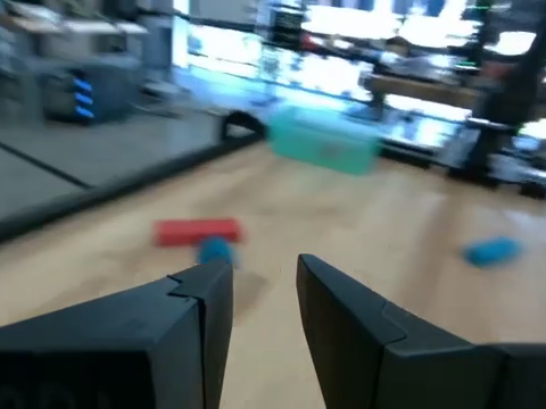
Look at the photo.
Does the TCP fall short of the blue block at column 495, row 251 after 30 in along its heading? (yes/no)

No

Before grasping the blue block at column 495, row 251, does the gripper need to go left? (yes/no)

No

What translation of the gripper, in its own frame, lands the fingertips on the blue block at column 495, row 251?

Right by 11.1 in, down by 5.0 in, forward by 10.5 in

